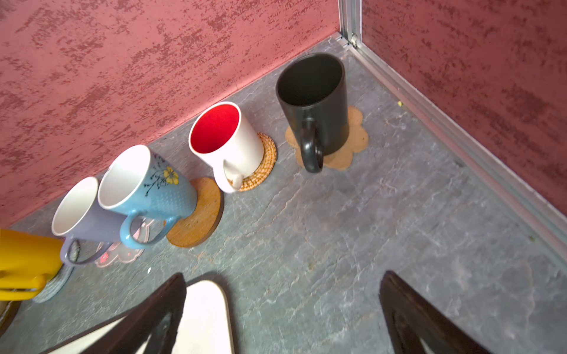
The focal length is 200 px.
(1) Compute the distance along the gripper's forward axis from the finger tips to the rattan round.
A) 111 millimetres B) 498 millimetres C) 1057 millimetres D) 235 millimetres
Solution: D
(2) The rattan round: left or right of the hand?
A) left B) right
Solution: A
